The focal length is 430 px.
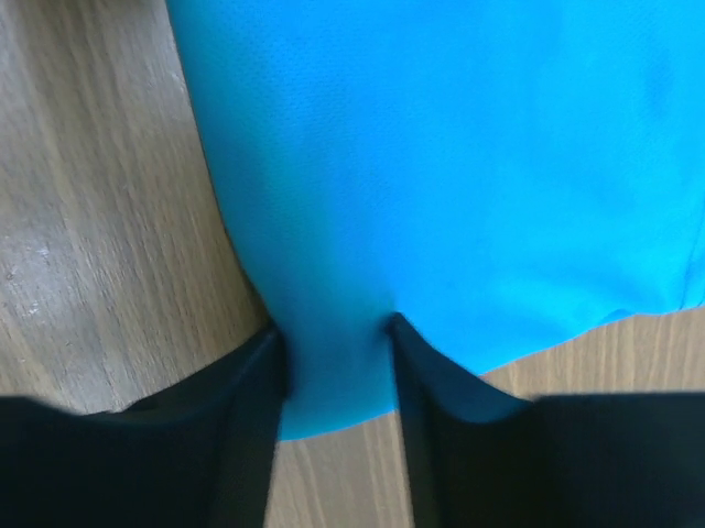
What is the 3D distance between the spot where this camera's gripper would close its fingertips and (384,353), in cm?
2.0

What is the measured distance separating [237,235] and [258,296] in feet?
0.082

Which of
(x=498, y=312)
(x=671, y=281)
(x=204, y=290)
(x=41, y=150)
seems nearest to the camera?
(x=41, y=150)

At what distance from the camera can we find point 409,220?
14.1cm

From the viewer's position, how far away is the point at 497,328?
16.7 centimetres

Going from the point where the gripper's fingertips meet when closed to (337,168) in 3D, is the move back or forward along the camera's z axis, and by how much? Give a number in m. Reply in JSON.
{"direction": "back", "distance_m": 0.021}

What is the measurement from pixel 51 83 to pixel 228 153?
0.162ft

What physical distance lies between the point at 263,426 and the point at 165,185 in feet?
0.252

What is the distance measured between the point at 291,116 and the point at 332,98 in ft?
0.042

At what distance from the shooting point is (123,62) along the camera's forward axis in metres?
0.118

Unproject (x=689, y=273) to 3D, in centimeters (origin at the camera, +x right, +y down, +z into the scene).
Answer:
(15.6, 0.3, 19.9)

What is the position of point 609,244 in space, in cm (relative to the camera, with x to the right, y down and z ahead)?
(10.3, -0.9, 17.3)

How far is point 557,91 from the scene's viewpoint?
0.144 m

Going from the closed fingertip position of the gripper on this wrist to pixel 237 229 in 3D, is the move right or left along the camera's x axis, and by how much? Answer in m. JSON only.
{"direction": "left", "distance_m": 0.030}

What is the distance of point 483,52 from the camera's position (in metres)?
0.131

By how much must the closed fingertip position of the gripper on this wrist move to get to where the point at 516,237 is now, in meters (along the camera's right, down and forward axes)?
(0.064, -0.030, 0.007)

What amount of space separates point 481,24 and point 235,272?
10.8 cm

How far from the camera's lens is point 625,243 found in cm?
17.6

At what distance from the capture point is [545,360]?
7.92 inches

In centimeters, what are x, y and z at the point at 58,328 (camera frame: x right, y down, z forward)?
(-9.1, 1.9, 13.1)

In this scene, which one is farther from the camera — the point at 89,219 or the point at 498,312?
the point at 498,312

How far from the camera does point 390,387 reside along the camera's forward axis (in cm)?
15.7

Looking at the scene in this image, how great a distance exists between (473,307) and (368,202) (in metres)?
0.059

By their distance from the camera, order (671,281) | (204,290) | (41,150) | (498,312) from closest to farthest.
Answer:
(41,150) < (204,290) < (498,312) < (671,281)

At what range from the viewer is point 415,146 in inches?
5.26

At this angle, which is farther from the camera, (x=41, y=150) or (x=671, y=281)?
(x=671, y=281)

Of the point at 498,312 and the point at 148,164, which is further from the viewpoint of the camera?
the point at 498,312
